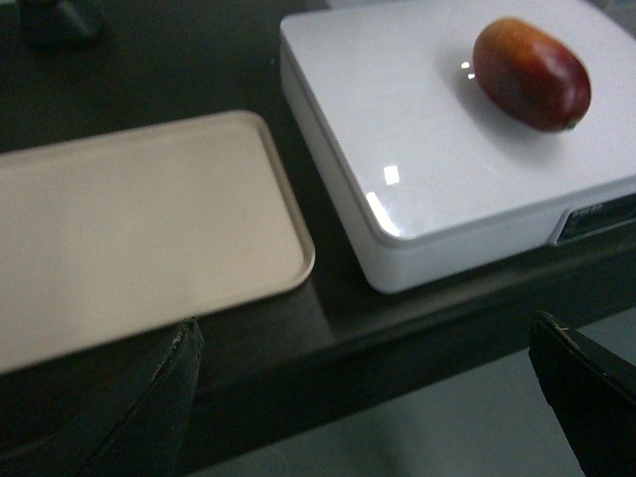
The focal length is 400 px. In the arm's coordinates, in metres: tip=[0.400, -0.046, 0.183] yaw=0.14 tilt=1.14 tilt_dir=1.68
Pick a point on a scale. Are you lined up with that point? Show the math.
Scale: at (444, 188)
Going straight down, the gripper lands at: (331, 453)
Offset right in the picture ≈ 0.082 m
Offset up in the picture ≈ 0.159 m
Picture right, in the arm's axes = (cos(yaw), sin(yaw)) = (cos(0.14), sin(0.14)) = (0.990, 0.140)
Picture up, in the arm's axes = (-sin(yaw), cos(yaw)) = (-0.140, 0.990)
Move = offset right * picture right + offset up * picture up = 0.082 * (0.990, 0.140) + 0.159 * (-0.140, 0.990) = (0.059, 0.169) m
New position = tip + move = (0.400, -0.046) + (0.059, 0.169) = (0.459, 0.123) m
Length of the move = sqrt(0.059^2 + 0.169^2) = 0.179 m
Lined up (within 0.02 m)? 0.179 >= 0.02, so no
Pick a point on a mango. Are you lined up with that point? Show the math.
Mango: at (529, 74)
Going straight down, the gripper lands at: (331, 453)
Offset right in the picture ≈ 0.142 m
Offset up in the picture ≈ 0.223 m
Picture right, in the arm's axes = (cos(yaw), sin(yaw)) = (cos(0.14), sin(0.14)) = (0.990, 0.140)
Picture up, in the arm's axes = (-sin(yaw), cos(yaw)) = (-0.140, 0.990)
Move = offset right * picture right + offset up * picture up = 0.142 * (0.990, 0.140) + 0.223 * (-0.140, 0.990) = (0.109, 0.241) m
New position = tip + move = (0.400, -0.046) + (0.109, 0.241) = (0.509, 0.195) m
Length of the move = sqrt(0.109^2 + 0.241^2) = 0.265 m
Lined up (within 0.02 m)? 0.265 >= 0.02, so no
